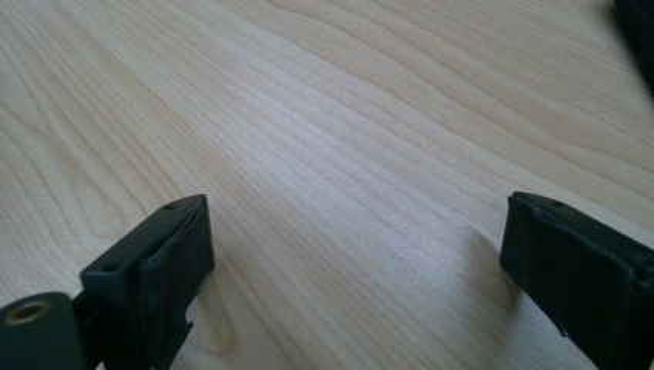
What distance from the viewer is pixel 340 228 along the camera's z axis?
10.5 cm

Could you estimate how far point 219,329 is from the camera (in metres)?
0.091

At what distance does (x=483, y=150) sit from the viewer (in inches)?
4.67

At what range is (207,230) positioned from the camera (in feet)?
0.275

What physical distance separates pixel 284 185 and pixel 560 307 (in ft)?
0.263

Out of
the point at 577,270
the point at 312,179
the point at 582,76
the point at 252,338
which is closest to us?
the point at 577,270

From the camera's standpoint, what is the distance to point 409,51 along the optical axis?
0.142 meters

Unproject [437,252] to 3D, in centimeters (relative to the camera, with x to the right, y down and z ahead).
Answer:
(3.4, 2.0, 10.1)

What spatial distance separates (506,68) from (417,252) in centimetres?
9.1

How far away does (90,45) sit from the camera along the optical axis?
0.469ft

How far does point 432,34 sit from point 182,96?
10.9 cm

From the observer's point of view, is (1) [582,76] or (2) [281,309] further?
(1) [582,76]

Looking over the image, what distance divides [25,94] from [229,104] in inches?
3.17

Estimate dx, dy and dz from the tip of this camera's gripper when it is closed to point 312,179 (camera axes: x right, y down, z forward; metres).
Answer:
(-0.013, -0.010, 0.000)

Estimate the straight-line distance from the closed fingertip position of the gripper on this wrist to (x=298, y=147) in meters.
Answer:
0.029

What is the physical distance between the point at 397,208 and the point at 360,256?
0.066ft

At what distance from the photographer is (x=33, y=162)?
4.54 inches

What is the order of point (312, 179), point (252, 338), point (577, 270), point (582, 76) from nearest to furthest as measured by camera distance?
1. point (577, 270)
2. point (252, 338)
3. point (312, 179)
4. point (582, 76)

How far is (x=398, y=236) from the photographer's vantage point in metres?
0.104

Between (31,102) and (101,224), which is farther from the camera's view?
(31,102)

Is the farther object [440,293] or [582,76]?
[582,76]

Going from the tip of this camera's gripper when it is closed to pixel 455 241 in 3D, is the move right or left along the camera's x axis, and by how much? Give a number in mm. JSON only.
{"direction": "right", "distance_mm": 31}

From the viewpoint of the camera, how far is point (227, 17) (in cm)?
15.2

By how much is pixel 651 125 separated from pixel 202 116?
0.549 feet

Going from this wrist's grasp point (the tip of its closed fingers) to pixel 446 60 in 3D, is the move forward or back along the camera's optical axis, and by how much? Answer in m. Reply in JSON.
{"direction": "forward", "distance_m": 0.027}

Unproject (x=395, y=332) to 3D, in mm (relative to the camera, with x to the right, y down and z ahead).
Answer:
(19, 40, 91)

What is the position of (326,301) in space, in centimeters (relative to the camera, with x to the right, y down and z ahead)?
(0.0, 3.3, 9.5)
